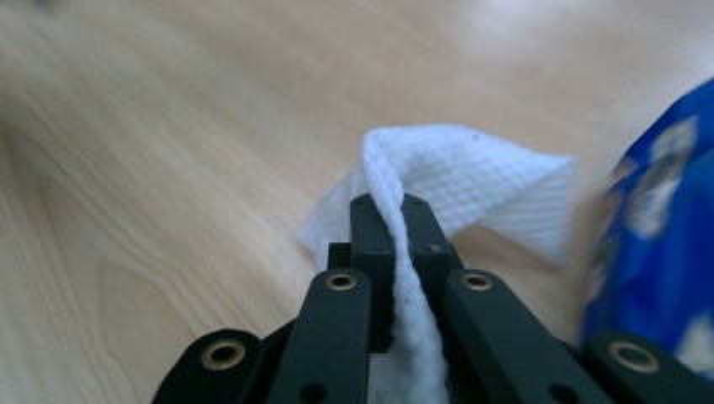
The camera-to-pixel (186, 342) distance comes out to 12 centimeters.
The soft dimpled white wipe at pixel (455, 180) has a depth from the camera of 11 centimeters.
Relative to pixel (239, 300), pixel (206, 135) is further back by 5 centimeters.
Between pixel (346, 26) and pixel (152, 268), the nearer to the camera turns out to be pixel (152, 268).
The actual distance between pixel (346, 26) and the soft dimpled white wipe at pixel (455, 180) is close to 17 centimeters.
